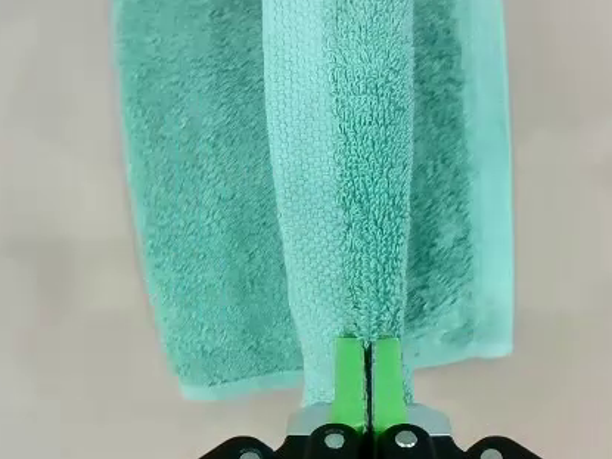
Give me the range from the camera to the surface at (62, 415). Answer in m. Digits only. 0.266
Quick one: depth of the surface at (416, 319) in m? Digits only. 0.217
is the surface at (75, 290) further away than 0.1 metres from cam Yes.
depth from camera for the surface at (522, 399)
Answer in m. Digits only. 0.219
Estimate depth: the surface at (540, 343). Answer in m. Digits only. 0.212
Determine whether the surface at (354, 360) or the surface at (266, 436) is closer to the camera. surface at (354, 360)
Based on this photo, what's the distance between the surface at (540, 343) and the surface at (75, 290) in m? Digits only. 0.218
